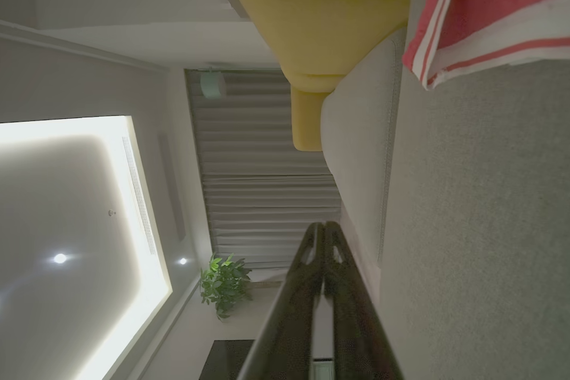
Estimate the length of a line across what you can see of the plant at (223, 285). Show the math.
Physical span ≈ 70.1 cm
Opposite edges: (202, 301), (246, 268)
Span in pixels = sqrt((246 - 202)^2 + (301 - 268)^2) = 55 px
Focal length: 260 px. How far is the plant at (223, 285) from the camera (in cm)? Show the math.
Distance from the camera = focal length * physical span / span in pixels = 260 * 70.1 / 55 = 331.4 cm
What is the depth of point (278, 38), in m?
0.729
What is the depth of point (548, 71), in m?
0.127
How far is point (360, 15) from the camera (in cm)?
52.5
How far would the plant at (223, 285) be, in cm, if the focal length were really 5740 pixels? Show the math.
Distance from the camera = focal length * physical span / span in pixels = 5740 * 70.1 / 55 = 7315.9 cm
